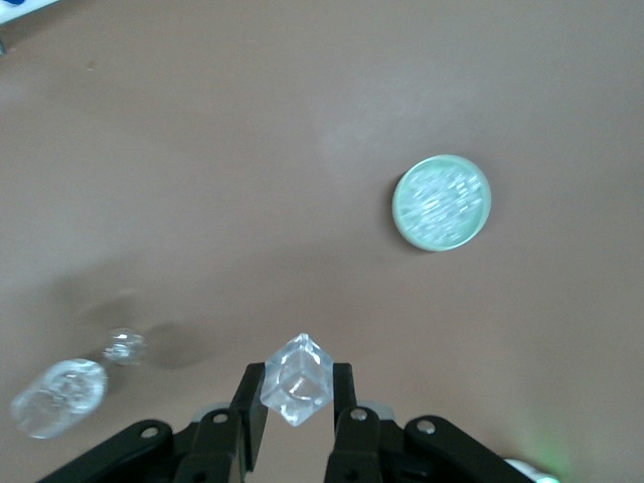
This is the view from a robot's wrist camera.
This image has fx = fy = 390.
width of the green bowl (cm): 14.0
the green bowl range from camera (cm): 57.5
